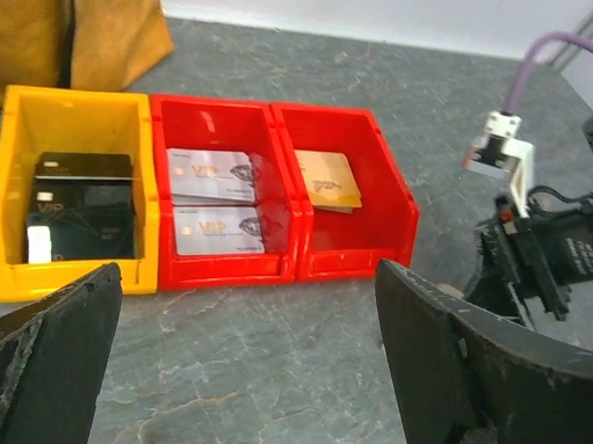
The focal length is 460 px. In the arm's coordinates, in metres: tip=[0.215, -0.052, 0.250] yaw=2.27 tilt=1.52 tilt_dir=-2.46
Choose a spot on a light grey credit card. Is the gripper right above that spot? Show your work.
Light grey credit card: pixel (208, 230)
Going straight down, the gripper lands at: (170, 431)
Error right in the image ≈ 0.018 m
Error up in the image ≈ 0.181 m
Image right, in the arm's axes = (cos(yaw), sin(yaw)) = (cos(2.27), sin(2.27)) = (-0.644, 0.765)
Image up, in the arm's axes = (-sin(yaw), cos(yaw)) = (-0.765, -0.644)
Move = error right × image right + error up × image up = 0.018 × (-0.644, 0.765) + 0.181 × (-0.765, -0.644) = (-0.150, -0.103) m
Target = tip + move = (0.215, -0.052) + (-0.150, -0.103) = (0.065, -0.155) m
Length of the move = √((-0.150)² + (-0.103)²) = 0.182 m
Lined up (within 0.02 m)? 0.182 ≥ 0.02, so no
